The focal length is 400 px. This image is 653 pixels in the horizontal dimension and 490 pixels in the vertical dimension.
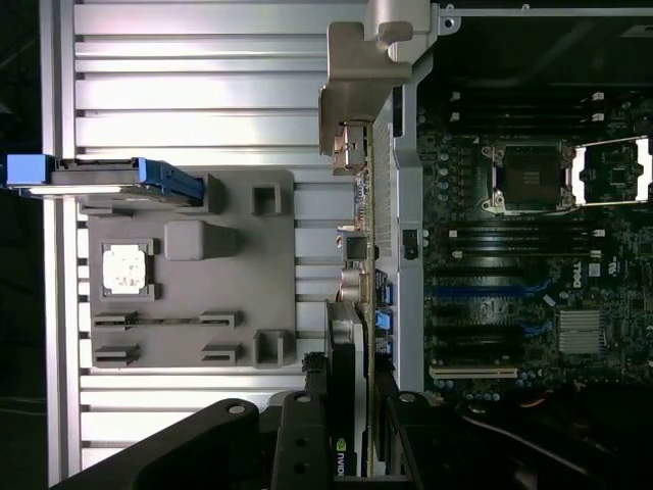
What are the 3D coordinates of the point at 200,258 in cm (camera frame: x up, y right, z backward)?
(-0.6, -8.9, -28.7)

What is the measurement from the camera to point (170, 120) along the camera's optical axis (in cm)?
42.9

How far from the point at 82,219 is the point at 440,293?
389 millimetres

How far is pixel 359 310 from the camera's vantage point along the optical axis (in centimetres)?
15.2

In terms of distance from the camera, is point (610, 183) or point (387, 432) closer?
point (387, 432)

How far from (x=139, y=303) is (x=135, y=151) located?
0.536 ft

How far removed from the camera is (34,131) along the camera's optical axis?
1265mm

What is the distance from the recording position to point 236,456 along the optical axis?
0.096 metres

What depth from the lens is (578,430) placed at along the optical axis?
0.346 metres

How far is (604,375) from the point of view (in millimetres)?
416

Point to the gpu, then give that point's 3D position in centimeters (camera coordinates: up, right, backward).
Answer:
[353,352], at (-3.4, 0.9, -13.3)

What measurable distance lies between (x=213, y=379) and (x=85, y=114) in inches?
12.59

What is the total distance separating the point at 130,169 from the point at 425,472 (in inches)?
10.63

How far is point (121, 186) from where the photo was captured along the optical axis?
0.277 metres

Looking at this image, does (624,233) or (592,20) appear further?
(624,233)

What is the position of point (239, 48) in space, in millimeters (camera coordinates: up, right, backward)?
(215, -92, -427)

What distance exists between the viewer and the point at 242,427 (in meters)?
0.096

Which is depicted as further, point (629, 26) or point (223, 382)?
point (223, 382)
